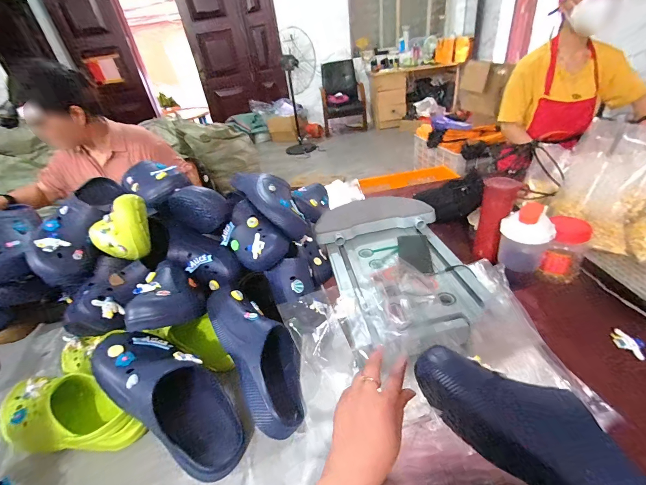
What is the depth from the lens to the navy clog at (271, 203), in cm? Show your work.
Opposite edges: (245, 173), (310, 234)
True size across the line of sight ≈ 22.6 cm
Size in the image = sqrt((310 - 245)^2 + (234 - 173)^2) = 89 px
Focal length ≈ 300 px
Depth = focal length * true size / size in the image = 300 * 22.6 / 89 = 76.2 cm
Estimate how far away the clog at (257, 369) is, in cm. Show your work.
Opposite edges: (223, 287), (288, 437)
True size across the line of sight ≈ 30.1 cm
Size in the image = sqrt((288 - 223)^2 + (437 - 287)^2) = 163 px
Depth = focal length * true size / size in the image = 300 * 30.1 / 163 = 55.4 cm
